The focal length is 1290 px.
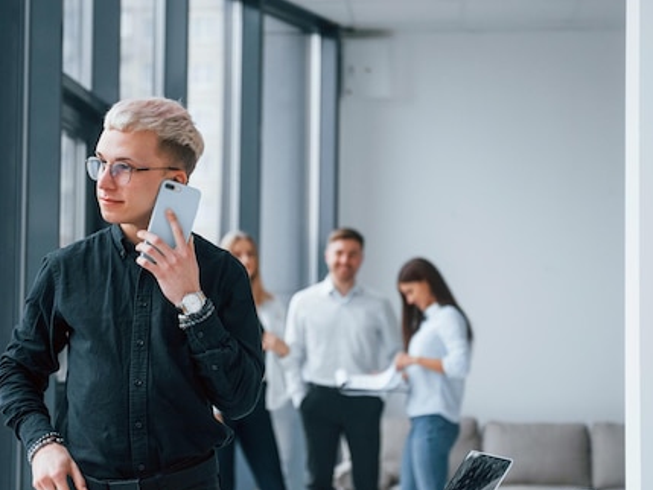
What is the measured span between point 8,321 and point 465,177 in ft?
16.9

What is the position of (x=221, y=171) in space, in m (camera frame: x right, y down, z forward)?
(-0.53, -0.38, 6.54)

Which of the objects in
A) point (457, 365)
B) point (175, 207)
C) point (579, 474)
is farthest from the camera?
point (579, 474)

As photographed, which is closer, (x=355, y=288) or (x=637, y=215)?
(x=637, y=215)

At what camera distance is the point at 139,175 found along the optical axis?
207cm

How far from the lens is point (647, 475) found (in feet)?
9.38

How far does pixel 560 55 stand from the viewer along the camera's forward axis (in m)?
7.95

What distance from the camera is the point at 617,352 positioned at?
7785 millimetres

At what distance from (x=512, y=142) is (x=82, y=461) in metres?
6.17

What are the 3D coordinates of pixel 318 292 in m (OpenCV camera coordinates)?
(-0.04, 0.23, 6.15)

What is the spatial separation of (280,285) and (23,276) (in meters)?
4.04

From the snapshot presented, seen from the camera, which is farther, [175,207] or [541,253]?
[541,253]

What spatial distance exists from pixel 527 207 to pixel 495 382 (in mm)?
1083

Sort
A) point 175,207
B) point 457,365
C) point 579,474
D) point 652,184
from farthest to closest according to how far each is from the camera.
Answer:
point 579,474 > point 457,365 > point 652,184 > point 175,207

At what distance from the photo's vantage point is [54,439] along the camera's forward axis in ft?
6.51

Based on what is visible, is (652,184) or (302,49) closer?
(652,184)

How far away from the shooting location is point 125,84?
5057 millimetres

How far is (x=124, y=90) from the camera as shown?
5.05 metres

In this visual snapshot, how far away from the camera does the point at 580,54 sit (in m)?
7.93

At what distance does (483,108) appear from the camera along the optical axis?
26.1ft

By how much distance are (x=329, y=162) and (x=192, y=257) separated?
5.76 meters

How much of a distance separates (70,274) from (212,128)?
4412 millimetres

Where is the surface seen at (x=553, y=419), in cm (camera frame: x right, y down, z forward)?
(136, 105, 778)
